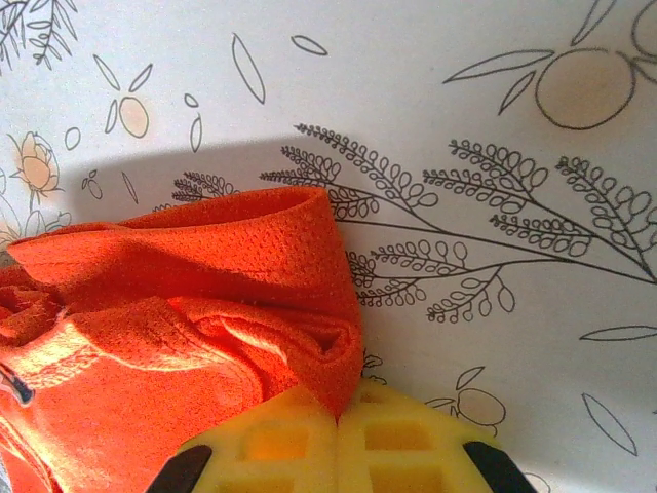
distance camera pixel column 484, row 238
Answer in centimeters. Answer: 6.8 cm
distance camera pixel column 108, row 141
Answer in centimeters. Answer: 9.9 cm
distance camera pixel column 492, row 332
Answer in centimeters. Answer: 7.3 cm
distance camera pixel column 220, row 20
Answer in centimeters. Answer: 7.4 cm
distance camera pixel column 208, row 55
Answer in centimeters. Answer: 7.8 cm
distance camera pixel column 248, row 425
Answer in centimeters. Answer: 7.0 cm
